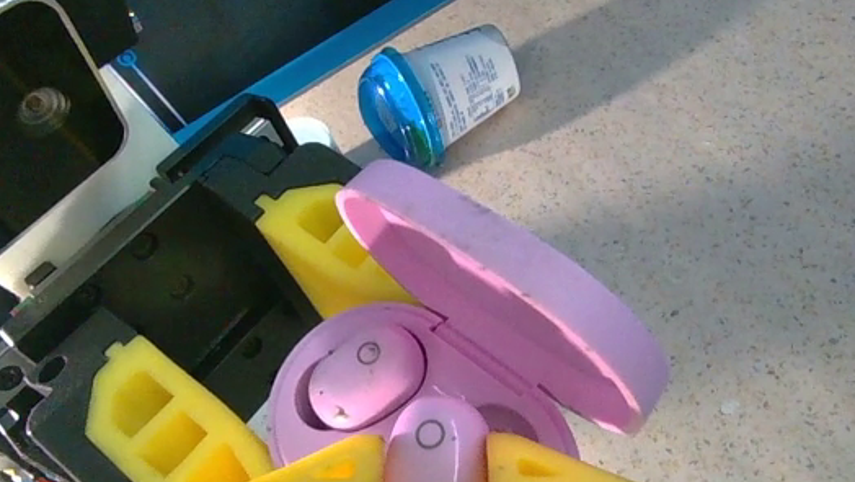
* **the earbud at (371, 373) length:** 2.1 centimeters.
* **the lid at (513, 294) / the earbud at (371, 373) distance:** 3.5 centimeters.
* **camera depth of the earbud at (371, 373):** 10.9 centimeters.
